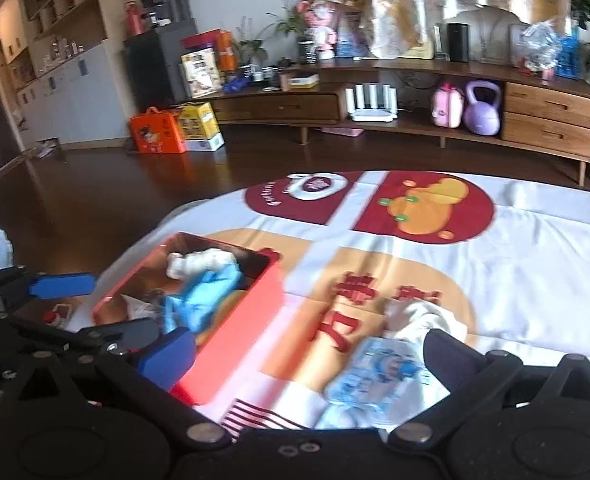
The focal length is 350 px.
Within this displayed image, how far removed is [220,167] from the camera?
6.683 feet

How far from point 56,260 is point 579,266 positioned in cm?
213.7

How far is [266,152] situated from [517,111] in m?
1.413

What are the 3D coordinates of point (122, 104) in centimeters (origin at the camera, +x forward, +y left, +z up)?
(254.1, 145.0, 112.8)

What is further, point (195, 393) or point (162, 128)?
point (162, 128)

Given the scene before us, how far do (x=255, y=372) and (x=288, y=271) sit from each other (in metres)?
0.160

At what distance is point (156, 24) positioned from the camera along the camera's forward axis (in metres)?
2.001

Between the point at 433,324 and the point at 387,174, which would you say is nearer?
the point at 433,324

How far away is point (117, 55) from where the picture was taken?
2322mm

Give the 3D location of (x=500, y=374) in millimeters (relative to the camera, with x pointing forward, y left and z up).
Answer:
(71, -50, -33)

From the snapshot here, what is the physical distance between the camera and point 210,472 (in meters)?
0.046

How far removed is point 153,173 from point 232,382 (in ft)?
6.927

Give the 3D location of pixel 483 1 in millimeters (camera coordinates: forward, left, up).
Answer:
(1224, -887, 1158)

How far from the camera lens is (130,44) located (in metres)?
2.097

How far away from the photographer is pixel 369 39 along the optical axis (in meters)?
1.658

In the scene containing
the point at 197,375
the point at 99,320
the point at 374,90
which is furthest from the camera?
the point at 374,90

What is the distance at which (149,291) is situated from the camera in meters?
0.465

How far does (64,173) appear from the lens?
109.58 inches

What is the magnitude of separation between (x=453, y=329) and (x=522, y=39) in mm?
1686

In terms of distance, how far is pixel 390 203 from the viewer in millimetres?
572

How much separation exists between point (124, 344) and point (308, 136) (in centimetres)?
209.7

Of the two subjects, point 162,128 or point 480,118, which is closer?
point 480,118

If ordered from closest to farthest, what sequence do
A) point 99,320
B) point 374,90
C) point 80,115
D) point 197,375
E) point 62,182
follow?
point 197,375, point 99,320, point 374,90, point 62,182, point 80,115
